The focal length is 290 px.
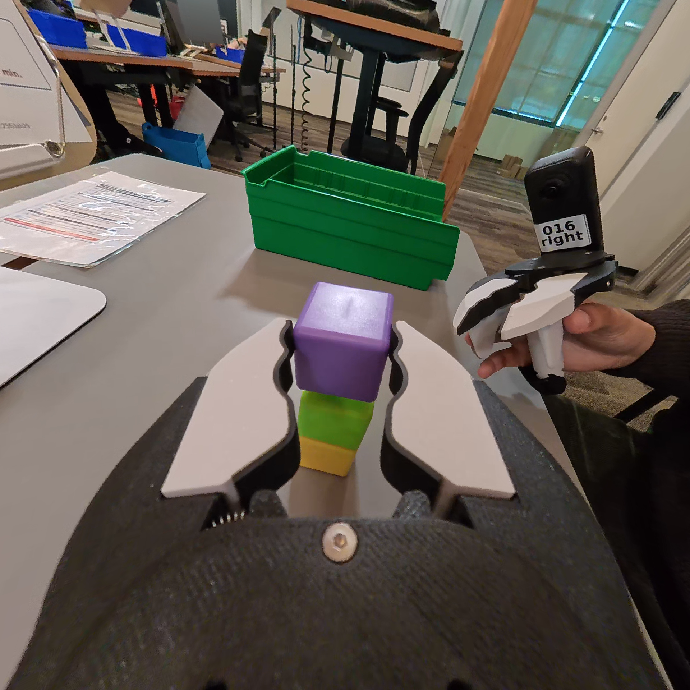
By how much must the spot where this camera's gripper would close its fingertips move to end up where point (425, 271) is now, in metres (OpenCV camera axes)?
(0.114, -0.093, 0.262)

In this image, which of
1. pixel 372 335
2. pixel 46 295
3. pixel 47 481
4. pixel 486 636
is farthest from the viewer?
pixel 46 295

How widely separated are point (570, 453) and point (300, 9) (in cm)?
179.3

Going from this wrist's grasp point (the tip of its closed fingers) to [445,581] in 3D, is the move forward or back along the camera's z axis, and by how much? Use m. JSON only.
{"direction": "back", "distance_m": 0.099}

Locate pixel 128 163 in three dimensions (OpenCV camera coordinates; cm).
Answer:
(-43.6, -36.5, 58.2)

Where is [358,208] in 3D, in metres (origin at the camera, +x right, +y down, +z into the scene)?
(0.016, -0.169, 0.359)

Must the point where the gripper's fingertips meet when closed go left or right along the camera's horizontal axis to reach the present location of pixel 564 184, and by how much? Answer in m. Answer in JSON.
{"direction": "right", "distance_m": 0.178}

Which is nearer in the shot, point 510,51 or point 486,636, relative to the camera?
point 486,636

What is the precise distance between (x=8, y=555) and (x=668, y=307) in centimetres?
54.8

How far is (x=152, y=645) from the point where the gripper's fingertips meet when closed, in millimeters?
119

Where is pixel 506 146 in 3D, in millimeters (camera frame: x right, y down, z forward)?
(2701, -3319, 4839)

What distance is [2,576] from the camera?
0.149 meters

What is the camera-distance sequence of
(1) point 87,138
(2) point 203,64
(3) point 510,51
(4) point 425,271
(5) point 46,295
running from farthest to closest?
(2) point 203,64
(3) point 510,51
(4) point 425,271
(5) point 46,295
(1) point 87,138

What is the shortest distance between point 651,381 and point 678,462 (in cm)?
8.1

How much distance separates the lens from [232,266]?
39.1 cm

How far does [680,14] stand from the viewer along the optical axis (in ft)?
7.059

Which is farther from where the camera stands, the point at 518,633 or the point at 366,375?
the point at 366,375

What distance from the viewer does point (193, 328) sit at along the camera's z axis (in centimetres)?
29.7

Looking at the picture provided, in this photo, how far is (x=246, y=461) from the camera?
67mm

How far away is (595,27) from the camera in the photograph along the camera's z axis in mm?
3758

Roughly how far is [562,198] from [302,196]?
27.0 centimetres

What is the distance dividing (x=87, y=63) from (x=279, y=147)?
8.276ft

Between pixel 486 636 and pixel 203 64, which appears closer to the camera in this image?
pixel 486 636

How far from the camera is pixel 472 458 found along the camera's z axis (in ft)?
0.223

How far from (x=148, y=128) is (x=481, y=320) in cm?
315.2

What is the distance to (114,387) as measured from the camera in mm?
235

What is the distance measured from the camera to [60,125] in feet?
0.679
